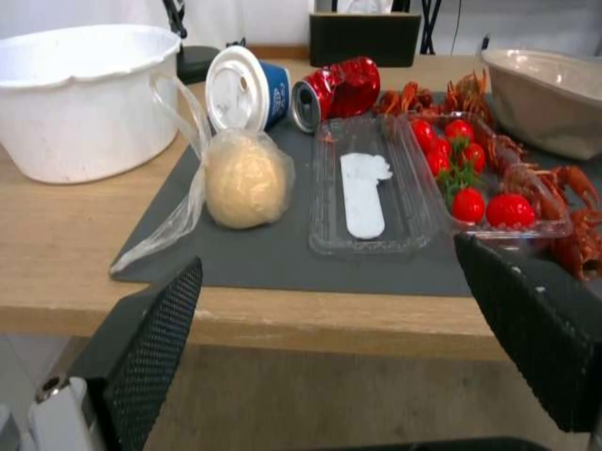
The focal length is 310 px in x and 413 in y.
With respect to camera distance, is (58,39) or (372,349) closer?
(372,349)

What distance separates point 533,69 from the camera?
436mm

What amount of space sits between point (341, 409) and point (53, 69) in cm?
95.0

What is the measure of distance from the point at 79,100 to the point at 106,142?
0.136 ft

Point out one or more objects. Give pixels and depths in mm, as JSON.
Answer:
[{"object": "dough bag", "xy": [245, 178], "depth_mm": 270}]

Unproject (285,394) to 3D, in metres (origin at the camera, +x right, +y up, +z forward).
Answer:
(-0.049, -0.407, 1.017)

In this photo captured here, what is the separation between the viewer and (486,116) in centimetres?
39.6

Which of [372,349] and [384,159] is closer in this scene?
[372,349]

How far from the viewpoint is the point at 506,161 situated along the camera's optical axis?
315 mm

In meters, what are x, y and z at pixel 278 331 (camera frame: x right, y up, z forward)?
(-0.016, -0.054, 0.221)

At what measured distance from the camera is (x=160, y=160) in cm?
38.4

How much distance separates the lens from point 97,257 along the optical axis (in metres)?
0.27

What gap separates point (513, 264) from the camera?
0.299 feet

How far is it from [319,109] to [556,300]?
347 mm

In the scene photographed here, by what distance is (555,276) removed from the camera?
0.276 feet

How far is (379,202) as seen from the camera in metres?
0.31

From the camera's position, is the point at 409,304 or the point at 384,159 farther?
the point at 384,159
